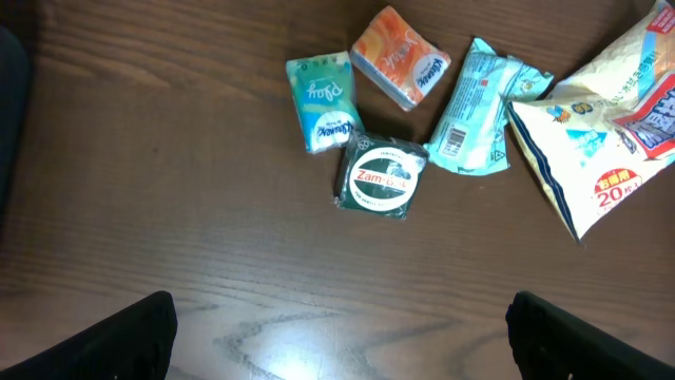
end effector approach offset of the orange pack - 23.1cm
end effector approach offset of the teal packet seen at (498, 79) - 23.4cm
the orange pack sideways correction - Right 5.2cm
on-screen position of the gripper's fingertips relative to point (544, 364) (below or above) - Above
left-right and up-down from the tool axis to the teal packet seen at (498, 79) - Right 13.6cm; up 2.9cm
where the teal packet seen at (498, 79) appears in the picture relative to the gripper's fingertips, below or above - Above
